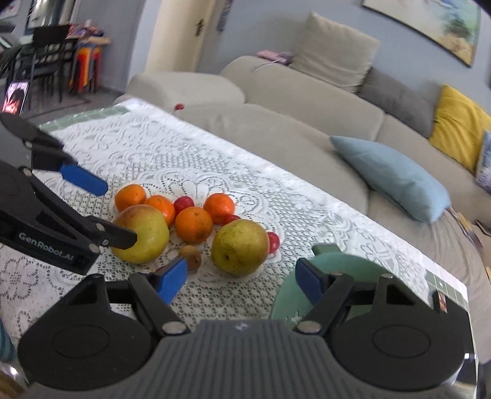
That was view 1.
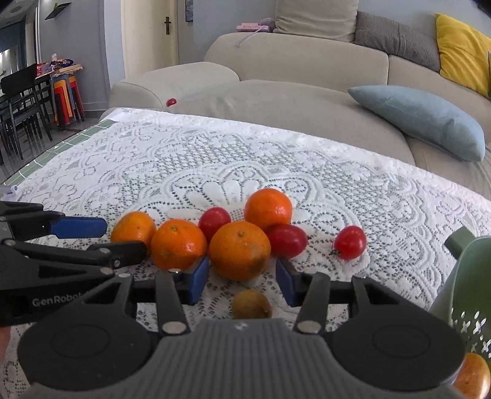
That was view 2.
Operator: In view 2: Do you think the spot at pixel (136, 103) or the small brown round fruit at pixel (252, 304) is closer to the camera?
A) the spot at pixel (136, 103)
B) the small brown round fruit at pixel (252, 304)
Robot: B
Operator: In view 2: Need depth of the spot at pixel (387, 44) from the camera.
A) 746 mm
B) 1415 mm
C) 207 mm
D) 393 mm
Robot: A
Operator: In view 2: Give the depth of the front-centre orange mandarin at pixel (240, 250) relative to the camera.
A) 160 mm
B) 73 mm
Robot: A
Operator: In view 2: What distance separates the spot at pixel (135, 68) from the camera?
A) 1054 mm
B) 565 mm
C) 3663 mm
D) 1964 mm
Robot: D
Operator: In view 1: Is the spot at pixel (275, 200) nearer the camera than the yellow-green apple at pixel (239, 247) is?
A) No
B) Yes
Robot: A
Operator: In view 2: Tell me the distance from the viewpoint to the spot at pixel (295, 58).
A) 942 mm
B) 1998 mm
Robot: A
